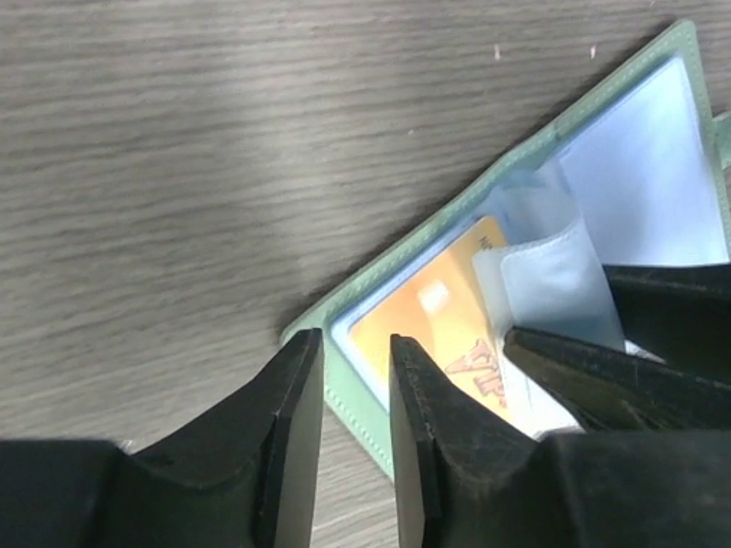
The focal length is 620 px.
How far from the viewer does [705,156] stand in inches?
8.39

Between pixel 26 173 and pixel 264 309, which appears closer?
pixel 26 173

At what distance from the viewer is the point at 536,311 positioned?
0.594ft

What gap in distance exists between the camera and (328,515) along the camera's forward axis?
0.207m

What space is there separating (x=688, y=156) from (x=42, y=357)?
0.205 meters

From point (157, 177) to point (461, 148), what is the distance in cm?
8.3

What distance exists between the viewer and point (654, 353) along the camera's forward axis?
194 mm

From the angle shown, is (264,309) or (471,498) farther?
(264,309)

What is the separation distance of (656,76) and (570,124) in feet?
0.109

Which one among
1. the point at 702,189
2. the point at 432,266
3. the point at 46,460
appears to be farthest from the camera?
the point at 702,189

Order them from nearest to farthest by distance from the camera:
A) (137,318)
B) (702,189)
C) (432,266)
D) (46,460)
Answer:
(46,460), (137,318), (432,266), (702,189)

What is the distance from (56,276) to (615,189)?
0.164 meters

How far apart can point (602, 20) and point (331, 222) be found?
10.0cm

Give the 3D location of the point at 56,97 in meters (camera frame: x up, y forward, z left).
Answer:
(0.037, 0.129, 0.065)

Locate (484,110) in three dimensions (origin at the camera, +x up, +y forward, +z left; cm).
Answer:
(4.6, 17.5, -3.3)

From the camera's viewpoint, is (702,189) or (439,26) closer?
(439,26)

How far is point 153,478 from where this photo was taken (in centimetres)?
4.0

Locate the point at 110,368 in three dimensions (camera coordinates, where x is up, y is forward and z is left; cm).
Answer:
(-2.4, 15.6, 6.4)

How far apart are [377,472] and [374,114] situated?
11.8 cm

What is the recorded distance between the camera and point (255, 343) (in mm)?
171

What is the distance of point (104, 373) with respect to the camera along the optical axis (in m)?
0.155

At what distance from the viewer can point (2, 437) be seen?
15.0 cm

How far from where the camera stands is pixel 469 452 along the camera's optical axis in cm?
7.7
